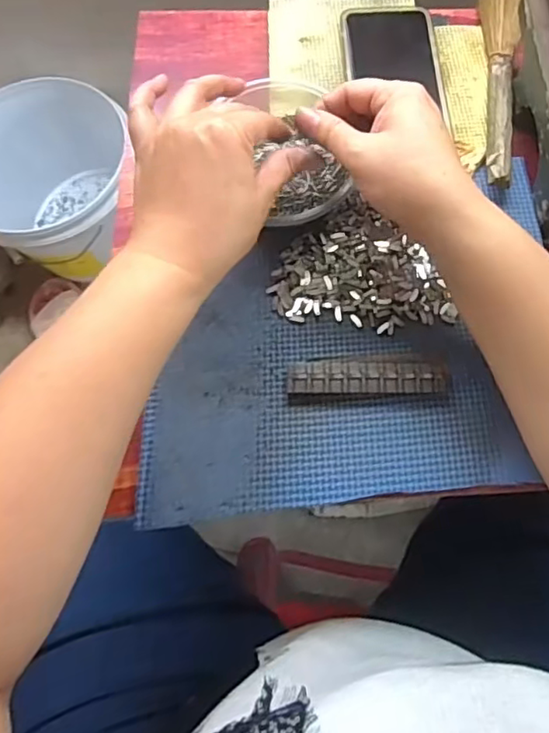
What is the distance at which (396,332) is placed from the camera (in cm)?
40.2

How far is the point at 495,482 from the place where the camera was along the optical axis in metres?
0.38

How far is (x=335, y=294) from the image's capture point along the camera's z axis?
0.41 meters

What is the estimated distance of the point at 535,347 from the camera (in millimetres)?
313

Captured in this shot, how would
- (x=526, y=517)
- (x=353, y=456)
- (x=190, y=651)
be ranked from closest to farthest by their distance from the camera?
(x=353, y=456) → (x=526, y=517) → (x=190, y=651)

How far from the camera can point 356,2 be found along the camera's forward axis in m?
0.47

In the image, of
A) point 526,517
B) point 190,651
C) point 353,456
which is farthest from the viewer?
point 190,651

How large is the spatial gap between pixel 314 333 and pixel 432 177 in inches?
5.50

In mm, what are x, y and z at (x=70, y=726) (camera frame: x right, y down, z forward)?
(-138, 242, 523)

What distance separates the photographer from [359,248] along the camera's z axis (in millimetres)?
407

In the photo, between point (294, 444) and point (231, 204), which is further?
point (294, 444)

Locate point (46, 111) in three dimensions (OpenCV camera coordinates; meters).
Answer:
(-0.389, -0.443, 1.019)

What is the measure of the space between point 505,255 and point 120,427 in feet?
0.70

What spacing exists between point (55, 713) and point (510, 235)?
461 millimetres

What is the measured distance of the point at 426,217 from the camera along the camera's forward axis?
0.31m

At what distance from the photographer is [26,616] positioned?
1.013 ft

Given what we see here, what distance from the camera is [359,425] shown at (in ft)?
1.29

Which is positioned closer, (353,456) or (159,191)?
(159,191)

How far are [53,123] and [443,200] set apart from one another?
943 millimetres

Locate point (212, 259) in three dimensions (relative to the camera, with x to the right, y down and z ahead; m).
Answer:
(-0.031, -0.058, 0.317)

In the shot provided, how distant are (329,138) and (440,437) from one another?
19.7cm

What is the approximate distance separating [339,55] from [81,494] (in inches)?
14.37

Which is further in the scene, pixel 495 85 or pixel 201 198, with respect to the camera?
pixel 495 85
